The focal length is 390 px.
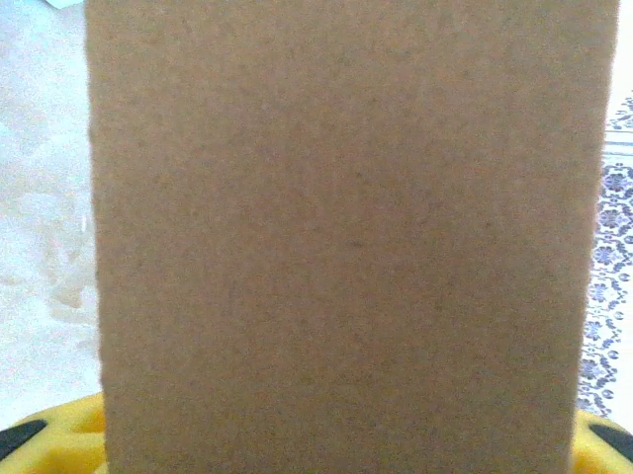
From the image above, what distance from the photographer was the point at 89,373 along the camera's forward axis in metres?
0.175

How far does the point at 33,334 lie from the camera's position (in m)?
0.149

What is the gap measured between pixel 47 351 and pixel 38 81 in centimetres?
10.3

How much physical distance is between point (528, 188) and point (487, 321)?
0.016 metres

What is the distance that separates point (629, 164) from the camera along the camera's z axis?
0.614m

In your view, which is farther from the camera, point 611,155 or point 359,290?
point 611,155

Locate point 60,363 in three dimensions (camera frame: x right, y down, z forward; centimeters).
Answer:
(-10.4, 5.2, 16.1)

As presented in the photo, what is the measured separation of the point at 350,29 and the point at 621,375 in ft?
2.387

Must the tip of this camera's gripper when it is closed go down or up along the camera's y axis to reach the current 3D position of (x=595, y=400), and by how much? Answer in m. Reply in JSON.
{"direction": "down", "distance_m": 0.203}

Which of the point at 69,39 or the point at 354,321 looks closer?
the point at 354,321

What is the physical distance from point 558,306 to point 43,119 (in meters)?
0.165

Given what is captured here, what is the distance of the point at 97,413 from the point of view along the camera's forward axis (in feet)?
0.218

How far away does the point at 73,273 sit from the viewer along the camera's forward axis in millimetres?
160

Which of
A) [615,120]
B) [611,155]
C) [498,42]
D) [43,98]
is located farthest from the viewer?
[611,155]

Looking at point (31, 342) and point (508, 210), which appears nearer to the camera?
point (508, 210)

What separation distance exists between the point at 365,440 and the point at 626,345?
71.0 centimetres

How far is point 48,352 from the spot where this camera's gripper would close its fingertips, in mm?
124

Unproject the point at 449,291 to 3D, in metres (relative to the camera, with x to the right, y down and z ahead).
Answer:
(0.017, 0.006, 0.046)

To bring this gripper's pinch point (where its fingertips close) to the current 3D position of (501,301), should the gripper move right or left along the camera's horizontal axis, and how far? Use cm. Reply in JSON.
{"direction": "right", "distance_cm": 2.2}

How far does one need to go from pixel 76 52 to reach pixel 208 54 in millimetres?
137

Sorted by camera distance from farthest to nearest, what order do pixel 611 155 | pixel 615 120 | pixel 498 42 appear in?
pixel 611 155
pixel 615 120
pixel 498 42

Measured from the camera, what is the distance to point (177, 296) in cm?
4.8

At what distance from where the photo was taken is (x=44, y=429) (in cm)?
6.2

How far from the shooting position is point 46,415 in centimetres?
6.6

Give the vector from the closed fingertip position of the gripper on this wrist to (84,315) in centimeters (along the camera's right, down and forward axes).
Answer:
(-9.9, -0.2, 7.4)

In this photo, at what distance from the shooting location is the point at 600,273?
60.0cm

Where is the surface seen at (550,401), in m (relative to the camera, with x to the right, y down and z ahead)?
(0.030, 0.020, 0.047)
